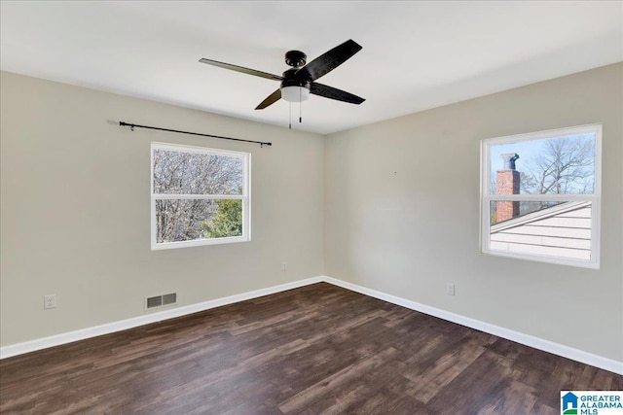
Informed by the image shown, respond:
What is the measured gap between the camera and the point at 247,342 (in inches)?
110

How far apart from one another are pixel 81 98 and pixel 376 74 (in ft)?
9.37

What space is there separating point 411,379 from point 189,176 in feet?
10.4

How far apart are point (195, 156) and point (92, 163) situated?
1.06 metres

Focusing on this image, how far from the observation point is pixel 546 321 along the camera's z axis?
2654 millimetres

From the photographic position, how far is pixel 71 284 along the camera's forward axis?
2.80 meters

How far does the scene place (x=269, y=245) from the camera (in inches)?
168

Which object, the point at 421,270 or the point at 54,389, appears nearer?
the point at 54,389

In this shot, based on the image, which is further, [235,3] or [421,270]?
[421,270]

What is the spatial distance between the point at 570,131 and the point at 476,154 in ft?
2.53

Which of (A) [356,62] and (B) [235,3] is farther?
(A) [356,62]

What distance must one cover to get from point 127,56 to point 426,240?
11.6 feet

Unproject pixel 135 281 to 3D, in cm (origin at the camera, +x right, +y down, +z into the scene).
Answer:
(-193, 81, 315)

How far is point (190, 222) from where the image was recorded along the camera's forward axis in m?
3.61

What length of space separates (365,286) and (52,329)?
363 centimetres

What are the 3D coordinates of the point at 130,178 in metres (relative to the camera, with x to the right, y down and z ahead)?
(-1.96, -0.32, 3.11)

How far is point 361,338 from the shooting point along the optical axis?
2.89 meters

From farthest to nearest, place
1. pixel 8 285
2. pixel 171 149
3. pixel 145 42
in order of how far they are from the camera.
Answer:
pixel 171 149 > pixel 8 285 > pixel 145 42

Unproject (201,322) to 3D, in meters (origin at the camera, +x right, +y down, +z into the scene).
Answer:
(-1.25, 1.30, 3.26)

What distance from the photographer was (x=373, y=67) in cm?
241

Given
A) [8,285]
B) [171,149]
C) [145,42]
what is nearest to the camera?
[145,42]

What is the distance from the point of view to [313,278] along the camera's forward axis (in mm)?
4848

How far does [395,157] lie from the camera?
3900 mm
